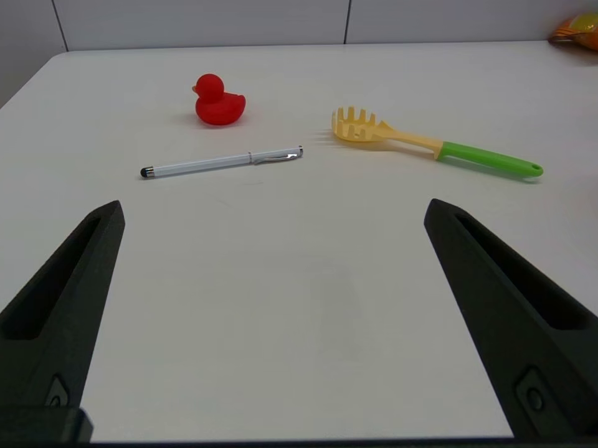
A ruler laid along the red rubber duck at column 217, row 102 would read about 5.2cm.
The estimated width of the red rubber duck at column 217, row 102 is 3.7cm.
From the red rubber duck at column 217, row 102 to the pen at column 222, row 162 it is 8.3cm.
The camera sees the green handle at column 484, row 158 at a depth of 32.6cm.
